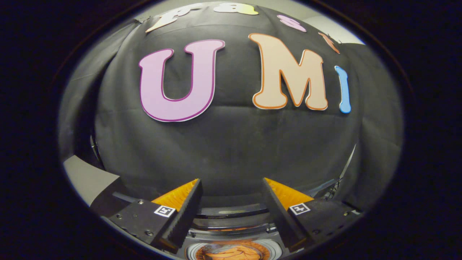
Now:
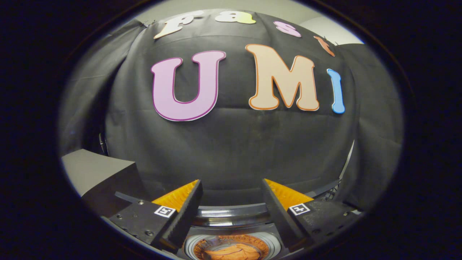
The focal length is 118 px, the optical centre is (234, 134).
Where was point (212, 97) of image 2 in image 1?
[208, 93]
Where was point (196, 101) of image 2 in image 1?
[188, 98]
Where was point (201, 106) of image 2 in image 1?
[194, 104]
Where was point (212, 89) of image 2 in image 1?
[208, 84]
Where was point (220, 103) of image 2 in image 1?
[218, 100]
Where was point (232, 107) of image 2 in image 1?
[232, 106]
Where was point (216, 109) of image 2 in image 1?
[212, 108]
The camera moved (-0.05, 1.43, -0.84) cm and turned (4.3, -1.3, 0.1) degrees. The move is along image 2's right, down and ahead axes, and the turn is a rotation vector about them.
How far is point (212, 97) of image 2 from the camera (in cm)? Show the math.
Same point in image 1: (208, 93)
Lens distortion: too large to triangulate
Depth by eye ~ 29.6 cm
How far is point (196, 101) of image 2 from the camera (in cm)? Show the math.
Same point in image 1: (188, 98)
Lens distortion: too large to triangulate
Depth by eye ~ 29.3 cm
